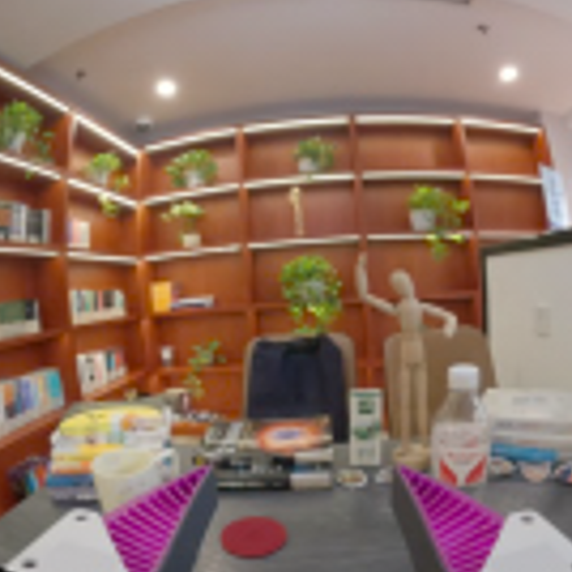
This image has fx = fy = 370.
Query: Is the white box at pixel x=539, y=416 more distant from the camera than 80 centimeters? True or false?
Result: False
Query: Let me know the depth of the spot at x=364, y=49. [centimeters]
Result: 183.9
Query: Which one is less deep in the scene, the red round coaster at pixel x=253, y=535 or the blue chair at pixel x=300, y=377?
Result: red round coaster
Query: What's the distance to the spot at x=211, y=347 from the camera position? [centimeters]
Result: 264.0
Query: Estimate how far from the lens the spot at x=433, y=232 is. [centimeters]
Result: 231.2
